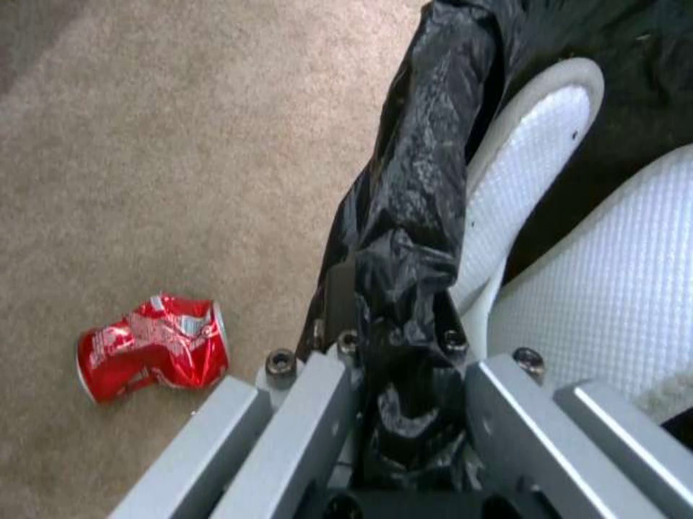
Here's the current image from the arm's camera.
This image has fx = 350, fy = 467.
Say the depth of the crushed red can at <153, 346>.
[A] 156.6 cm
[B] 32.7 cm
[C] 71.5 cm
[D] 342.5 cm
[B]

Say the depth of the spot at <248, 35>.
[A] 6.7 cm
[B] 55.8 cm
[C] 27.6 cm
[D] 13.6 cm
[B]

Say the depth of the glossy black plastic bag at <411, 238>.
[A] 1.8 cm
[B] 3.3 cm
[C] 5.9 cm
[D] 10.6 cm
[D]

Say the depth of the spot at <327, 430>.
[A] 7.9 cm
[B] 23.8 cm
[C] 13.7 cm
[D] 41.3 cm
[A]

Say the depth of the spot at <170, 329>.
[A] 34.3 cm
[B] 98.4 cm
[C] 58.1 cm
[A]

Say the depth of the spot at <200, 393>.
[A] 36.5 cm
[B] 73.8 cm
[A]

